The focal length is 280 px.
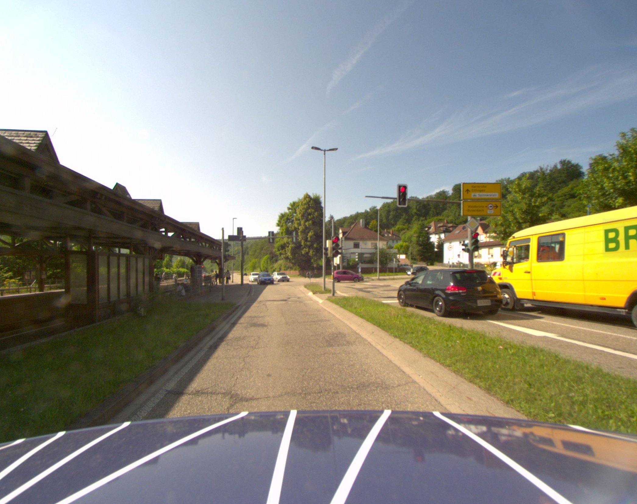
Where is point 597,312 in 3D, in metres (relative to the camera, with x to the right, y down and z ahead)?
(6.72, 1.51, 7.32)

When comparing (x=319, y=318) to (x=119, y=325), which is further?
(x=319, y=318)

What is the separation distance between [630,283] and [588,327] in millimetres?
1705

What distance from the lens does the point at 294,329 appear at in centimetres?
775

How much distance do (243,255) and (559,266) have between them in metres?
27.1

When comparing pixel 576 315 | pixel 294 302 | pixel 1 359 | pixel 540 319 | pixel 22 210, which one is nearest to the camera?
pixel 22 210

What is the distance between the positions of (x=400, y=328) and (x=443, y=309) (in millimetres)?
2211

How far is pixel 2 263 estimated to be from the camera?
25.4 metres

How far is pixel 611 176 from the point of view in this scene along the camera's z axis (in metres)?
15.6

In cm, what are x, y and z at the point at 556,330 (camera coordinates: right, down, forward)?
(588, 199, 737)

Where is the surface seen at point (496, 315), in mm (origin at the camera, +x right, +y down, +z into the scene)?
(5157, 1895, 8527)

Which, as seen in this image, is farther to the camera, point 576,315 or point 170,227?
point 170,227

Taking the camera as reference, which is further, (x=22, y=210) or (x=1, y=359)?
(x=1, y=359)

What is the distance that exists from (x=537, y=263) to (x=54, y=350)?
12.2 meters

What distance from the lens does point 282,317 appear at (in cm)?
977

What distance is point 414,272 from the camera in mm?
47863

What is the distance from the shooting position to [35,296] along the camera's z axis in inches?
728

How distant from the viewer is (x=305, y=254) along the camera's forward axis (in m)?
54.6

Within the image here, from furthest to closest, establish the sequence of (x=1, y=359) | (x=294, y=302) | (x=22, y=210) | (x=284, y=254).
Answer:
(x=284, y=254)
(x=294, y=302)
(x=1, y=359)
(x=22, y=210)

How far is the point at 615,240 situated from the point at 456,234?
69092 millimetres

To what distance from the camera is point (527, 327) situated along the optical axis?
302 inches

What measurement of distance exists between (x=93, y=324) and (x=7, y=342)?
7.59 ft

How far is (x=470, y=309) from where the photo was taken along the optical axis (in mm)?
7944
